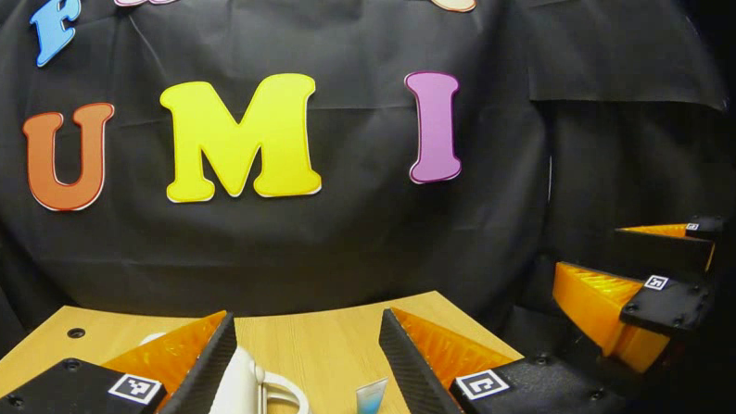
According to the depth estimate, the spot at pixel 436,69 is 24.8 inches from the camera.
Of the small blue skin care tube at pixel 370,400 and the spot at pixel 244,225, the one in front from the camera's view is the small blue skin care tube at pixel 370,400.
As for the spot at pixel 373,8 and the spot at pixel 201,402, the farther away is the spot at pixel 373,8.
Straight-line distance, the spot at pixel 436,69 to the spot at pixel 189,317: 35.0 inches.
